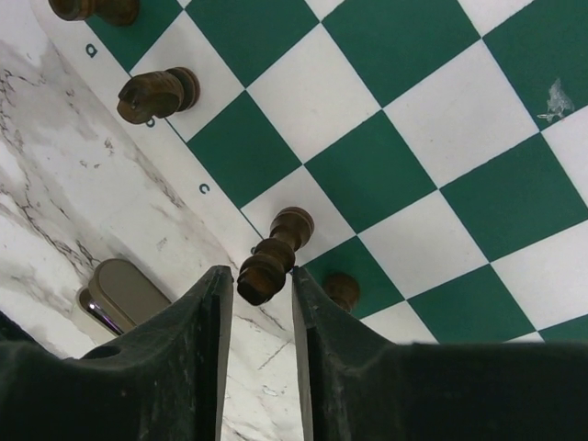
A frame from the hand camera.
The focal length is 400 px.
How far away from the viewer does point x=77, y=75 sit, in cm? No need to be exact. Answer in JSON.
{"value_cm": 17}
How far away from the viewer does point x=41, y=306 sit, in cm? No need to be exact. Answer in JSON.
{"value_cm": 25}
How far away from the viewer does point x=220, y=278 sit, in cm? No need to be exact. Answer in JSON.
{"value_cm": 12}
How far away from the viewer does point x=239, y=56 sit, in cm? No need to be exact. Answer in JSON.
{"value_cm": 15}
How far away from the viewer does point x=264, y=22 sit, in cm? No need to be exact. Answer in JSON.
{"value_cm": 14}
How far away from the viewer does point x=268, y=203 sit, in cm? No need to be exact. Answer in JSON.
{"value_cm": 17}
